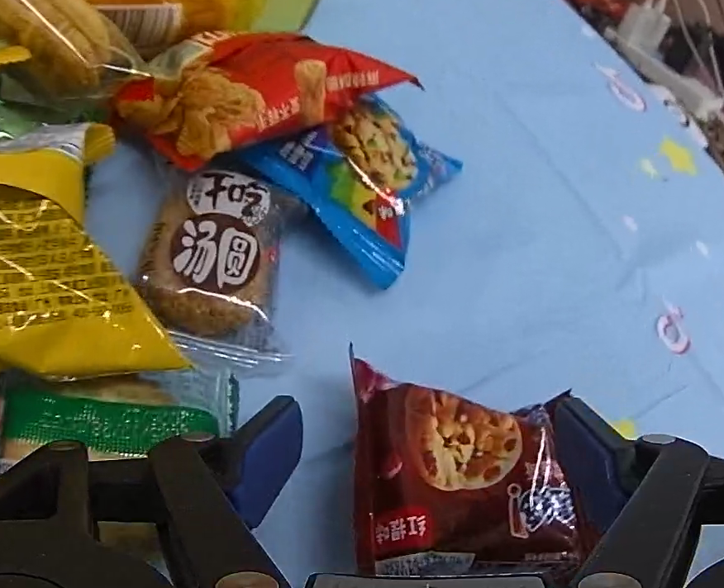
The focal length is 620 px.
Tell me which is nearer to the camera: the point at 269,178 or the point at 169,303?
the point at 169,303

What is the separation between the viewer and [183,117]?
18.6 cm

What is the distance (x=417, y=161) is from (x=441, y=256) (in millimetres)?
39

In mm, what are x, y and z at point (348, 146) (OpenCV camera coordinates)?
(-5, -53, 218)

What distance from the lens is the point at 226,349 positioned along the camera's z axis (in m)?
0.18

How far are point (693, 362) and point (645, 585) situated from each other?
242 mm

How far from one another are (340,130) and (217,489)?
6.43 inches

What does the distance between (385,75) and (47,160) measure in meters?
0.13

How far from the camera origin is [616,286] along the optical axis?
0.28 m

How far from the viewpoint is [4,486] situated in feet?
0.27

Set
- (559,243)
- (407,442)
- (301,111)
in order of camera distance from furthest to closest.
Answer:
(559,243) > (301,111) > (407,442)

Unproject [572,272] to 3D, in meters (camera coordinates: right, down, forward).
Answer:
(0.096, -0.009, 0.269)

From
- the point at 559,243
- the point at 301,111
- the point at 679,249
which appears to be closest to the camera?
the point at 301,111

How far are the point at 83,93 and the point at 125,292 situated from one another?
8.2 cm

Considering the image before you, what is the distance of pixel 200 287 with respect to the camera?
0.548ft

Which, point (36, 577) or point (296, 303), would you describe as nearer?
point (36, 577)

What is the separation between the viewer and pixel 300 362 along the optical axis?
7.57 inches

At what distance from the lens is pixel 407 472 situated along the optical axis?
0.15 metres

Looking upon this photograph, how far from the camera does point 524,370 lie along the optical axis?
0.22m

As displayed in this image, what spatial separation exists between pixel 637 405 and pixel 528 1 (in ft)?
1.22

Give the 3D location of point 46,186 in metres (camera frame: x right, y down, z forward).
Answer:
(-0.072, -0.023, 0.125)

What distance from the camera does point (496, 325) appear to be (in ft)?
0.76
